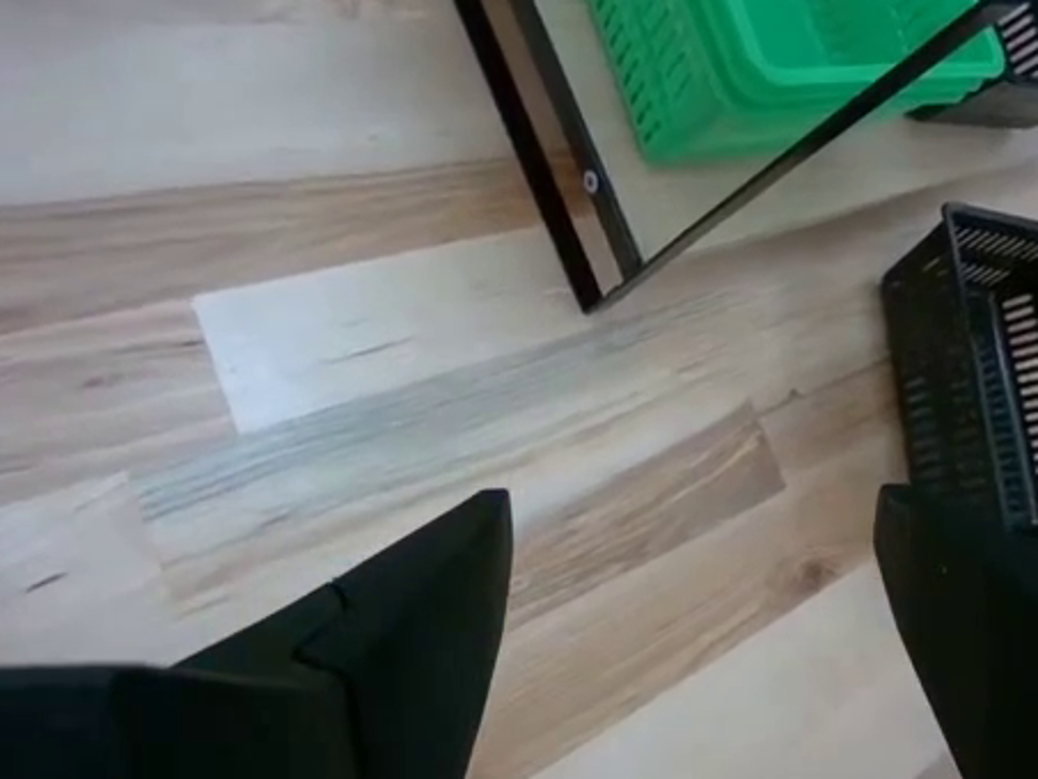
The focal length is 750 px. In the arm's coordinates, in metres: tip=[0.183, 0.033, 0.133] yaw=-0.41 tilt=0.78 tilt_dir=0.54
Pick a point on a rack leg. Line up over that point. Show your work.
Rack leg: pixel (594, 193)
Where the gripper would land: (424, 559)
Gap right in the image ≈ 0.040 m
Gap up in the image ≈ 0.120 m
Image right, in the arm's axes = (cos(yaw), sin(yaw)) = (cos(-0.41), sin(-0.41)) = (0.917, -0.399)
Image up, in the arm's axes = (-sin(yaw), cos(yaw)) = (0.399, 0.917)
Move = gap right * image right + gap up * image up = 0.040 * (0.917, -0.399) + 0.120 * (0.399, 0.917) = (0.085, 0.094) m
Goal = tip + move = (0.183, 0.033) + (0.085, 0.094) = (0.268, 0.127) m
Distance to move = sqrt(0.085^2 + 0.094^2) = 0.127 m
Lined up to begin with (within 0.02 m)? 0.127 >= 0.02, so no
